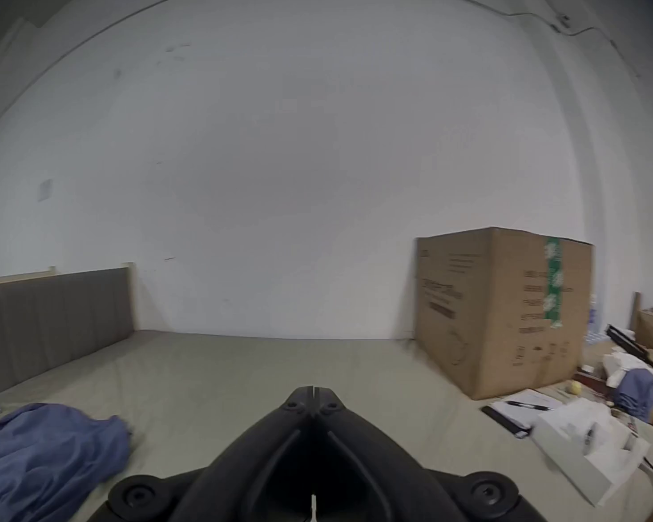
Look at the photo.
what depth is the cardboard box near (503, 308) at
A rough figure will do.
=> About 58 cm.
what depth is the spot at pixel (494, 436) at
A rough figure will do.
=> About 41 cm.
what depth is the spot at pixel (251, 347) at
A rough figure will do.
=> About 101 cm.
